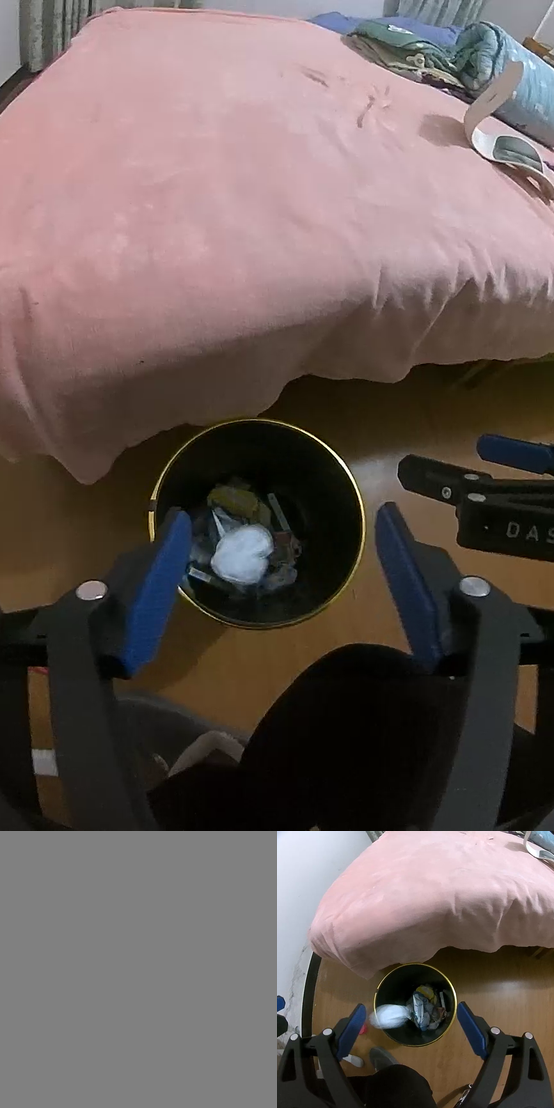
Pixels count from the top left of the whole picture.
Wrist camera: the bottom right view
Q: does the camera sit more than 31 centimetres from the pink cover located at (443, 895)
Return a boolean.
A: False
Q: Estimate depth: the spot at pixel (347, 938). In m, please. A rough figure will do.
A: It's roughly 0.30 metres from the lens.
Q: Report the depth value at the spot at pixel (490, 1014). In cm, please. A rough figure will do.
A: The depth is 51 centimetres.
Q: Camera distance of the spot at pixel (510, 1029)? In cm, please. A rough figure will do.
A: I'd estimate 45 centimetres.
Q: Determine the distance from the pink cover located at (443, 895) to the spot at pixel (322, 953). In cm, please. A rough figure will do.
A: 47 centimetres or so.
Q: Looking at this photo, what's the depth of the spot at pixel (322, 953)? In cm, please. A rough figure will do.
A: Somewhere near 41 centimetres.
